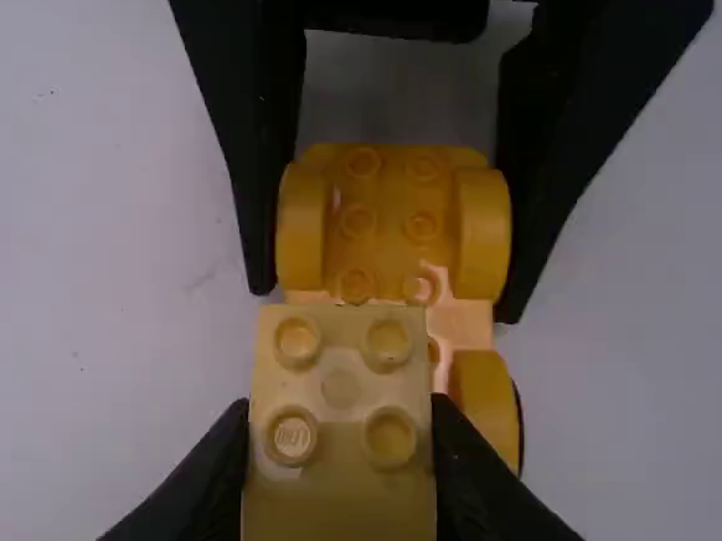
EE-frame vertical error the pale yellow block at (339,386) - 13 millimetres up
